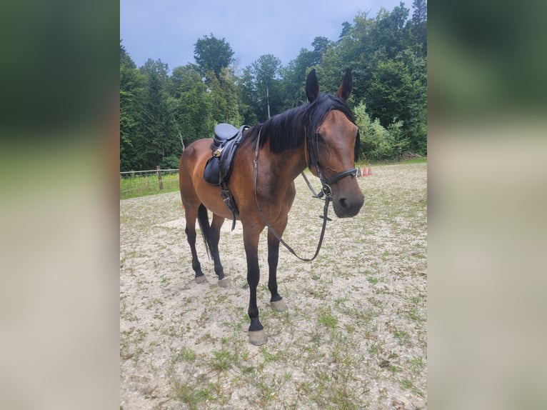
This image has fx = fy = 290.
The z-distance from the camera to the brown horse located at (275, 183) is 8.0 ft.
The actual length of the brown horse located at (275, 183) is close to 7.2 ft.
